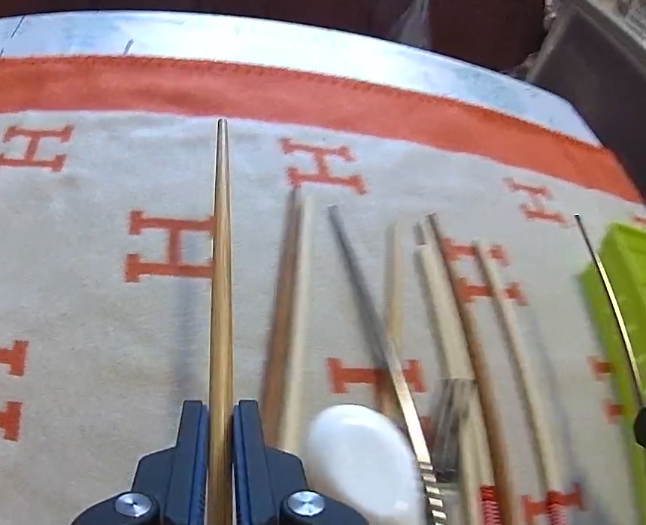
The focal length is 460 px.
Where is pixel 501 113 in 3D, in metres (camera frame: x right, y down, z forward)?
(0.175, -0.140, 0.403)

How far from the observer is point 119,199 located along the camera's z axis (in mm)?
217

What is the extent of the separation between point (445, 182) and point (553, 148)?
0.181 m

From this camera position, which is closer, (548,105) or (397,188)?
(397,188)

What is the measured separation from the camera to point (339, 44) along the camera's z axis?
40.5cm

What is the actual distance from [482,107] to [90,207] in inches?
13.56

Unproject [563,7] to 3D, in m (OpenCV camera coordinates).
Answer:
(0.593, -0.582, 0.851)

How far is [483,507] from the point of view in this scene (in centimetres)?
17.3

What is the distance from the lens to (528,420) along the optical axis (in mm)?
209

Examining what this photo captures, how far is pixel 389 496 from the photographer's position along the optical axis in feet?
0.495

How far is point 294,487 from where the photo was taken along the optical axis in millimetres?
84

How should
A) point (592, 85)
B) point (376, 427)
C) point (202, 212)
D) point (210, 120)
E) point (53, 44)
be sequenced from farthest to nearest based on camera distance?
point (592, 85) > point (53, 44) > point (210, 120) > point (202, 212) > point (376, 427)

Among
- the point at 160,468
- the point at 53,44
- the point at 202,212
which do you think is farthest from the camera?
the point at 53,44

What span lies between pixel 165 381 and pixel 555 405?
0.198 m

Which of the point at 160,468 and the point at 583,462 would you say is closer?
the point at 160,468

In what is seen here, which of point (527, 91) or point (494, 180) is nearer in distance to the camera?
point (494, 180)

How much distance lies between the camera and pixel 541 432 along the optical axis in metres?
0.206

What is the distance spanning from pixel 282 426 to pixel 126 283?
0.092m

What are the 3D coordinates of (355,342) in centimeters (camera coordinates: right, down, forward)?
(1.5, 3.5, 20.6)

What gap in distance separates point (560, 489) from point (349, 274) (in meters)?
0.157

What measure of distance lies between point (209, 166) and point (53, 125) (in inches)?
4.11

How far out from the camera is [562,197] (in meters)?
0.346

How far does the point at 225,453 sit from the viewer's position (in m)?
0.101
